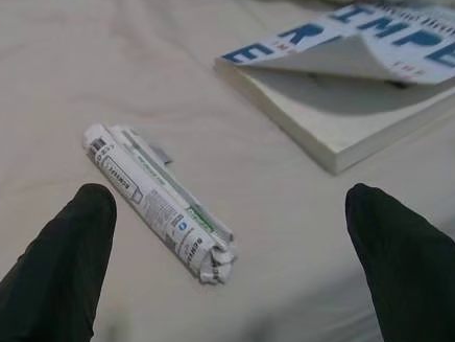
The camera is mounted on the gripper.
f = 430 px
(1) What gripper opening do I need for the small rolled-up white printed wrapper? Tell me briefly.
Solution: Edge to edge, the small rolled-up white printed wrapper spans 3.3 cm.
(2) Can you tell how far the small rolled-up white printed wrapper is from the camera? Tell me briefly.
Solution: The small rolled-up white printed wrapper has a depth from the camera of 27.3 cm.
